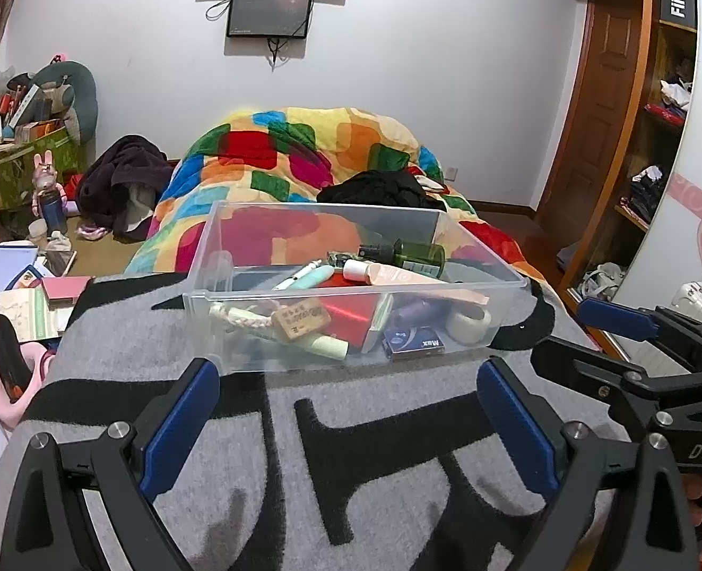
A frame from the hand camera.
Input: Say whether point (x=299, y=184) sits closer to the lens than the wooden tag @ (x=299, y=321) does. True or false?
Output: false
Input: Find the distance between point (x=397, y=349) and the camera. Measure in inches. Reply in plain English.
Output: Close to 9.7 inches.
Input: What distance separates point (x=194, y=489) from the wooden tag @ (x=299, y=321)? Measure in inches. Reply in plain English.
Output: About 4.9 inches apart.
